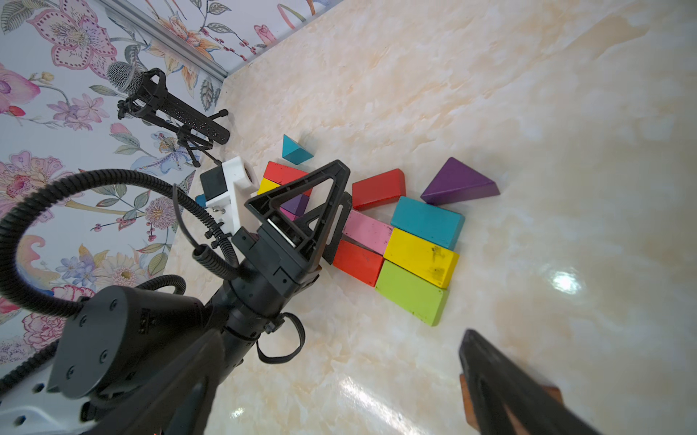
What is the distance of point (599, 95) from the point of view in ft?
0.592

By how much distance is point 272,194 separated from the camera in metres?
0.181

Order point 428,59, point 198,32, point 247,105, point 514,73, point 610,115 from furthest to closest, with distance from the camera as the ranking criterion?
1. point 198,32
2. point 247,105
3. point 428,59
4. point 514,73
5. point 610,115

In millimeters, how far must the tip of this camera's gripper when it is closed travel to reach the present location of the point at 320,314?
210

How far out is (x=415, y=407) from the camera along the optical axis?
0.205 meters

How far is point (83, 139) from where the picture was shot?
0.594m

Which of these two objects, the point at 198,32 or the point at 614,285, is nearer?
the point at 614,285

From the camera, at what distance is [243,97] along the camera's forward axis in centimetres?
61.6

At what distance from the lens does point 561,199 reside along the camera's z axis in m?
0.179

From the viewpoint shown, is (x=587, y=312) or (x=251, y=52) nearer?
(x=587, y=312)

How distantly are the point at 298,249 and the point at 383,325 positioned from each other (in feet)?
0.426

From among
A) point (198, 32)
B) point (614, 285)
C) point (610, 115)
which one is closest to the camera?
point (614, 285)

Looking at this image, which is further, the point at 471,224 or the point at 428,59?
the point at 428,59

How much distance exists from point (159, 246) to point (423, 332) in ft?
2.603

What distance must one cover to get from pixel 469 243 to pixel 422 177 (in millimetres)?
79

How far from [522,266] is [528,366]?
2.51 inches

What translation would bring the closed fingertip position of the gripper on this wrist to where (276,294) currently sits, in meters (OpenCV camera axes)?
(-0.054, 0.016, 0.108)

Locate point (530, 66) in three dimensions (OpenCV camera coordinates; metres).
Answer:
(0.169, -0.118, 0.216)

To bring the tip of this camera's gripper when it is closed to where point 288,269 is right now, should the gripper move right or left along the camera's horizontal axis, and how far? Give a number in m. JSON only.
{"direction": "left", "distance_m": 0.038}

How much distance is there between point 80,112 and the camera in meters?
0.587

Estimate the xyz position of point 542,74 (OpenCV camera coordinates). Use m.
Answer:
(0.173, -0.107, 0.208)

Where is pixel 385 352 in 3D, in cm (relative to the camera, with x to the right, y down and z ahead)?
(4.3, 12.8, 23.3)

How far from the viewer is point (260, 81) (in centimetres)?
57.3

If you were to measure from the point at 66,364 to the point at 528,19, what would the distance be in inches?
16.59

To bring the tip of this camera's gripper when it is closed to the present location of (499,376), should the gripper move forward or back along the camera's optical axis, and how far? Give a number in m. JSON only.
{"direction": "back", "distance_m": 0.025}

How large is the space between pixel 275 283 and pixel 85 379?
0.107 m

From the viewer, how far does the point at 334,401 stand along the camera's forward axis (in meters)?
0.252
